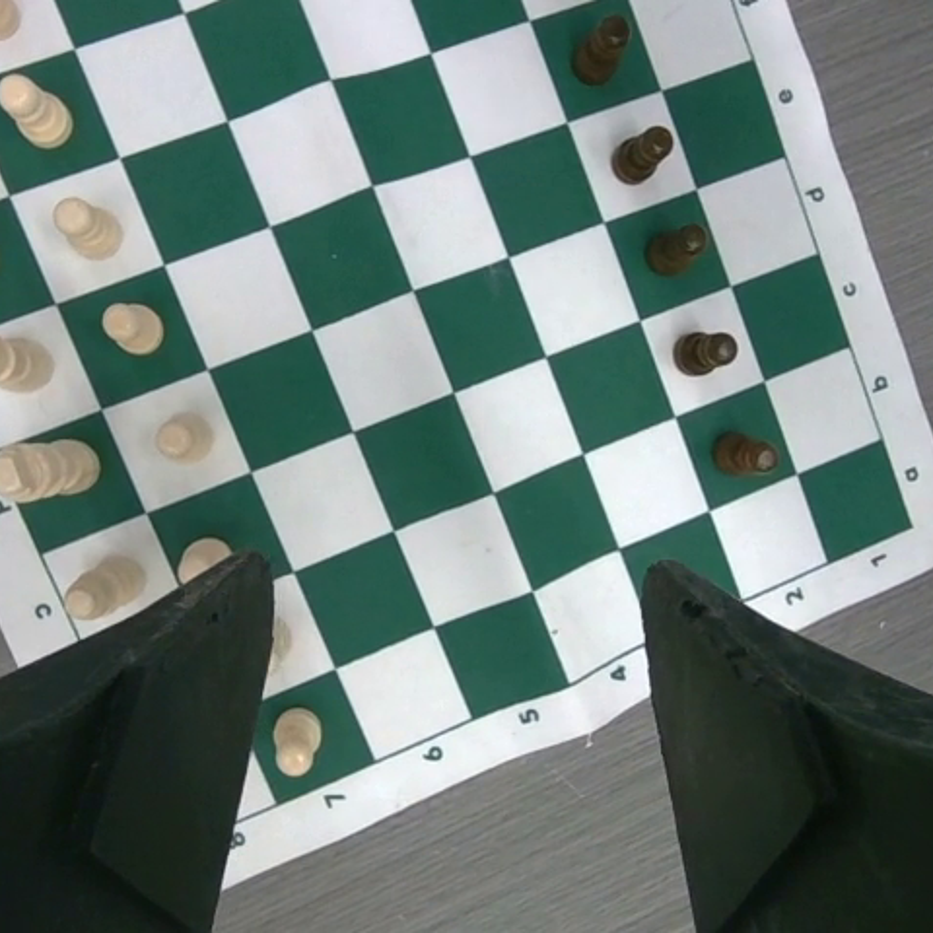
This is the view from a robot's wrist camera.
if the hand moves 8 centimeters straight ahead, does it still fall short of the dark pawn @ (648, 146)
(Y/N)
Y
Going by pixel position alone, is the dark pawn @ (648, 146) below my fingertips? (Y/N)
N
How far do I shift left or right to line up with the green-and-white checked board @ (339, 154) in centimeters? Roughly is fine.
left by 4 centimeters
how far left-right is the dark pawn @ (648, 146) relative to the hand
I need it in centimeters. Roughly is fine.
right by 6 centimeters
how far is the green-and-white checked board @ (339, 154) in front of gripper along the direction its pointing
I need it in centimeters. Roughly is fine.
18 centimeters
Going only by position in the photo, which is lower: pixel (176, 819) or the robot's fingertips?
pixel (176, 819)
